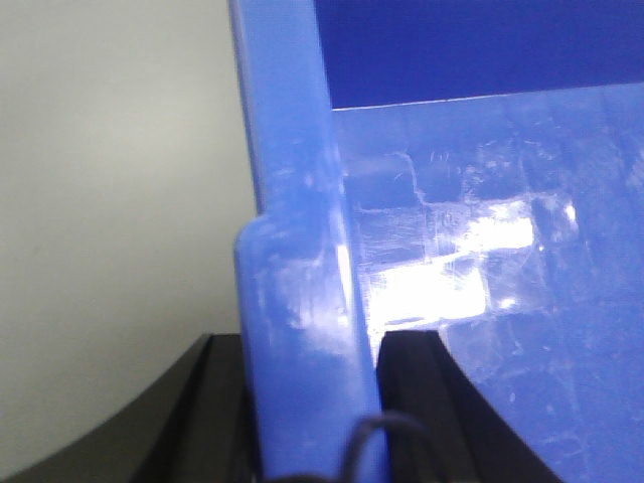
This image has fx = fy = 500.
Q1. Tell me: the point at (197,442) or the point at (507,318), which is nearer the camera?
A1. I'd say the point at (197,442).

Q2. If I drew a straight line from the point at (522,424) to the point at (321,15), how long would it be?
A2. I get 223 mm.

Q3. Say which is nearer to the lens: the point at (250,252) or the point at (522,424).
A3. The point at (250,252), I think.

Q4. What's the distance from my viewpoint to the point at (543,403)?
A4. It's about 262 mm away.

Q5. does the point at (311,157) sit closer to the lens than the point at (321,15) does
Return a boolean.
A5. true

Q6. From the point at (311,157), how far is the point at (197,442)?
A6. approx 47 mm

